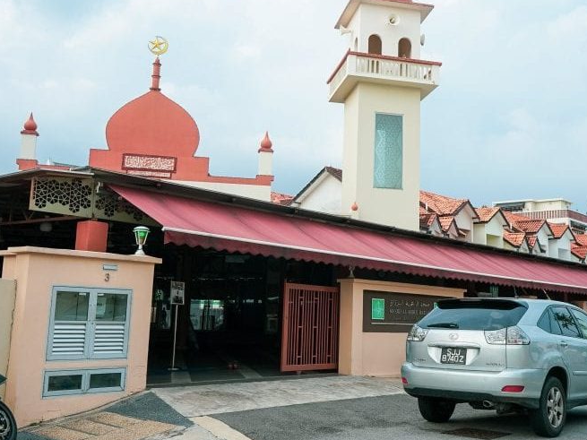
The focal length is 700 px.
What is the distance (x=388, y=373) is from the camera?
14409 millimetres

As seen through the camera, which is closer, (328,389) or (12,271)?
(12,271)

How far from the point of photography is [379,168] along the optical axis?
24.2m

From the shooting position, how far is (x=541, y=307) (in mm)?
8519

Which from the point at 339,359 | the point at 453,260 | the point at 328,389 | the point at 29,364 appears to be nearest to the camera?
the point at 29,364

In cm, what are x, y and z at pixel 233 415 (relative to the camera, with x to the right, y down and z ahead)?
(-76, 252, 929)

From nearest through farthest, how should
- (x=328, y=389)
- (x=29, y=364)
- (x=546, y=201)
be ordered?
(x=29, y=364) < (x=328, y=389) < (x=546, y=201)

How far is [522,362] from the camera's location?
25.2 ft

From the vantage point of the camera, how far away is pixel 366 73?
78.5ft

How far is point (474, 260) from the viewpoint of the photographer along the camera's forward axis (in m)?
17.9

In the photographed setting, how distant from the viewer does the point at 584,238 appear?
1756 inches

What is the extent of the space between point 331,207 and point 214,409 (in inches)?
846

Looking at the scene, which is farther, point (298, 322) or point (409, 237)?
point (409, 237)

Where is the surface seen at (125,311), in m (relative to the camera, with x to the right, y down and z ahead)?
(-2.32, 1.27, 10.11)

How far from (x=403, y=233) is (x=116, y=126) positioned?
40.8 feet

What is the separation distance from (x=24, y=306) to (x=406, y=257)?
8101 millimetres

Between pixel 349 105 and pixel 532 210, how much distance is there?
39.6 meters

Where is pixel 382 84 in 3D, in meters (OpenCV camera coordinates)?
(3.13, -4.78, 24.40)

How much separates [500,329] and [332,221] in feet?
26.0

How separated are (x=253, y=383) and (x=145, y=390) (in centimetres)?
225

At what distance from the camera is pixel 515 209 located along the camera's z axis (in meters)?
63.0

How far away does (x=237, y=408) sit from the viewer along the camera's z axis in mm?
9748

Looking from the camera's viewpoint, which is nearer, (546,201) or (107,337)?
(107,337)
